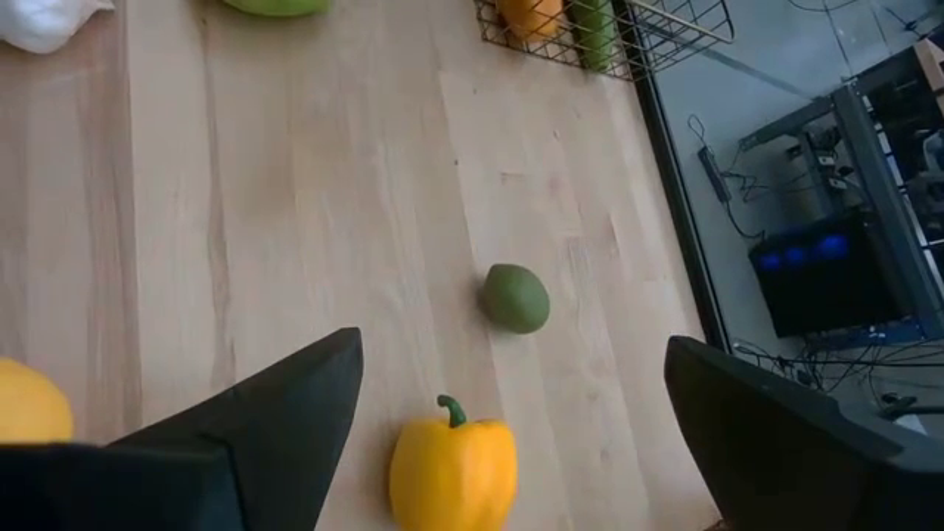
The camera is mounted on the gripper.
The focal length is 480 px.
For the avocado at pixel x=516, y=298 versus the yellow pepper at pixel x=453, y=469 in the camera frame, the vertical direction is up.
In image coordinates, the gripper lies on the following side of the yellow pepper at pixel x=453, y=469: right.
